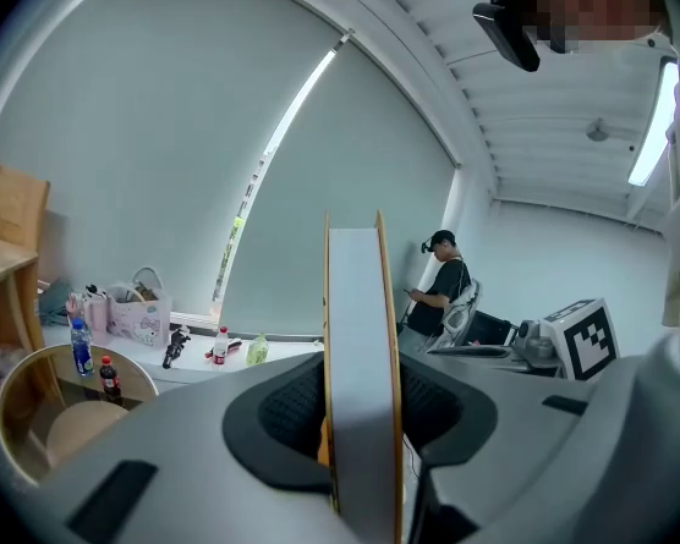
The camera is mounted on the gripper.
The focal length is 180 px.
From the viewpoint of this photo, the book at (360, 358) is 7.7 centimeters away.
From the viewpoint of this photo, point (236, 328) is 94.4 centimeters away.
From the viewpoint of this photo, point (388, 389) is 7.3 centimeters away.
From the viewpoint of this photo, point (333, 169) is 103.3 centimeters away.
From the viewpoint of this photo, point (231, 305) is 90.9 centimeters away.
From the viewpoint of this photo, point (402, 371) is 7.8 centimeters away.
